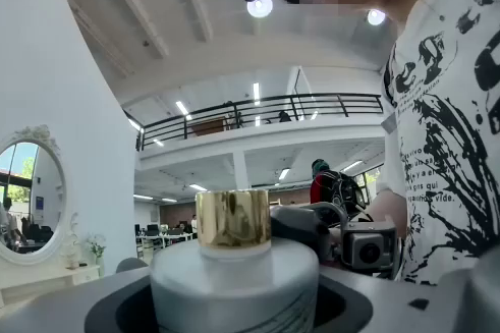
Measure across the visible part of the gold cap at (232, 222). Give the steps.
Actual size ~ 2.7 cm
Edge pixels: (231, 190), (234, 248)
Size in pixels = sqrt((234 - 231)**2 + (248 - 190)**2) = 58 px
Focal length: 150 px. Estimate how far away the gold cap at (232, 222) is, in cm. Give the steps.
Depth = focal length * actual size / size in pixels = 150 * 2.7 / 58 = 7.0 cm
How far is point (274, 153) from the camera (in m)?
3.462
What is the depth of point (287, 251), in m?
0.076
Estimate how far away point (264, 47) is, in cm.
327.6
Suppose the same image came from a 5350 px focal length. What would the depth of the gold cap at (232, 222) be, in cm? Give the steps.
Depth = focal length * actual size / size in pixels = 5350 * 2.7 / 58 = 249.1 cm
